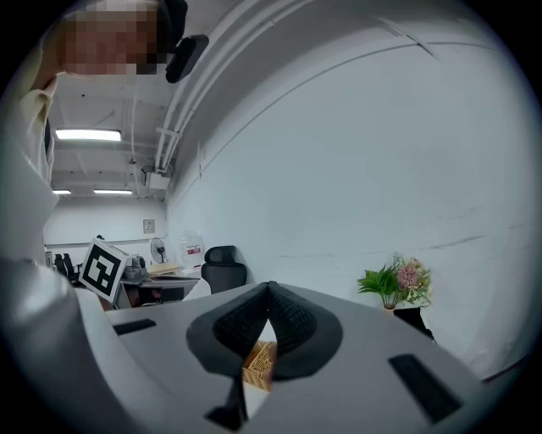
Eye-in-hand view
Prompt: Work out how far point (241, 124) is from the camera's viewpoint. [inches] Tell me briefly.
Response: It's about 39.3in away.

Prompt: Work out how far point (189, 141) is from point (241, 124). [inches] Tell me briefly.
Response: It comes to 73.0in.

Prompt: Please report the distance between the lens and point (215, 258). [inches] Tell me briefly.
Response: It's 41.6in away.

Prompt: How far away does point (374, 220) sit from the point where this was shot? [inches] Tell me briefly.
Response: Maybe 17.0in.

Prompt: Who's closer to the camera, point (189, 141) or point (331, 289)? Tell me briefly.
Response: Point (331, 289) sits closer.

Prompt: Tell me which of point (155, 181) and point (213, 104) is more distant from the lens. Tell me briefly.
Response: Point (155, 181) is farther.

